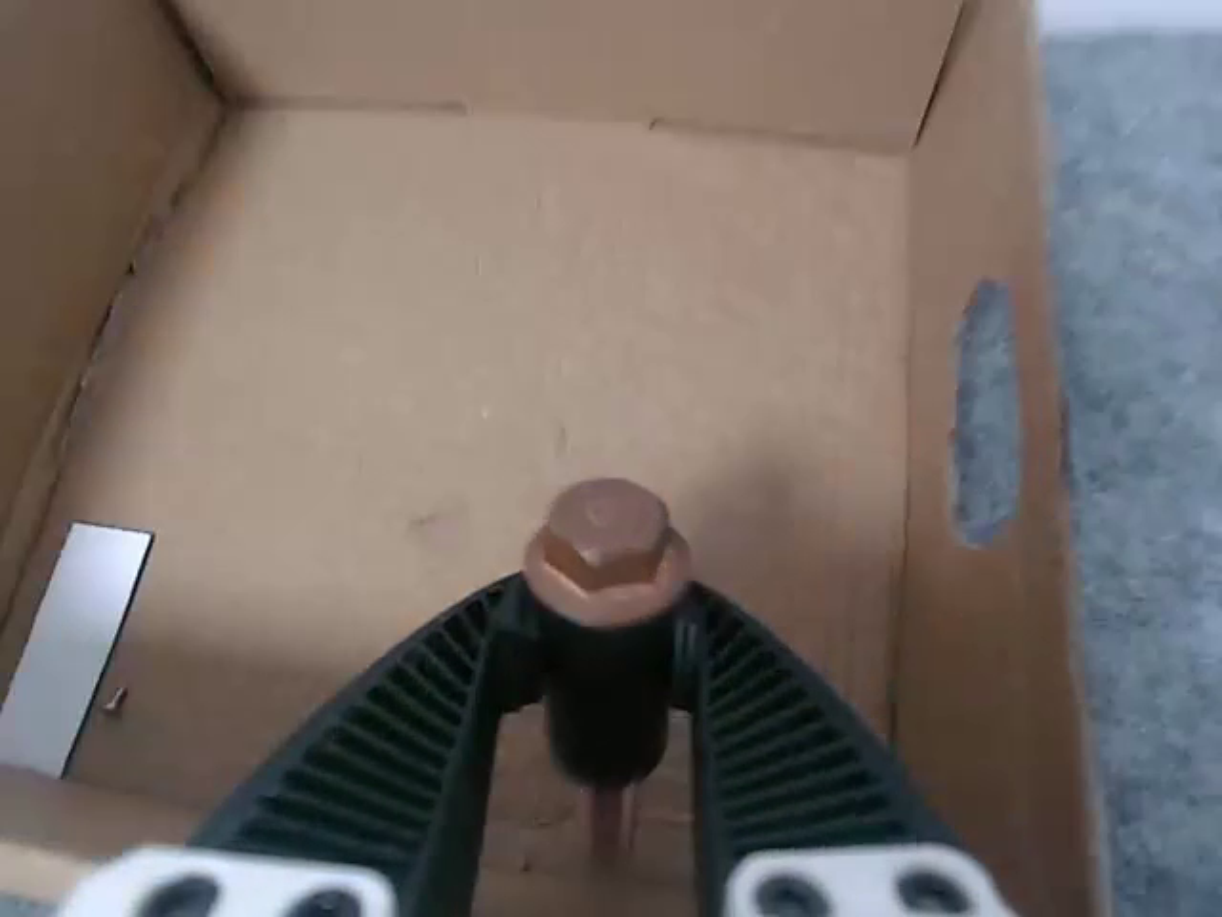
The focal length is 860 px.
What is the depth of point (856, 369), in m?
0.20
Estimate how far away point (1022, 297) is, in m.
0.14
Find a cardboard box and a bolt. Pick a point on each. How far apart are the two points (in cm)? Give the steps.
Cardboard box: pixel (367, 272), depth ≈ 21.6 cm
Bolt: pixel (608, 564), depth ≈ 10.8 cm
Difference across the image ≈ 8.7 cm
Depth difference = 21.6 - 10.8 = 10.8 cm
Total distance = √(difference across the image² + depth difference²) = √(8.7² + 10.8²) = 13.9 cm
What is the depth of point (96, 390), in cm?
19.8
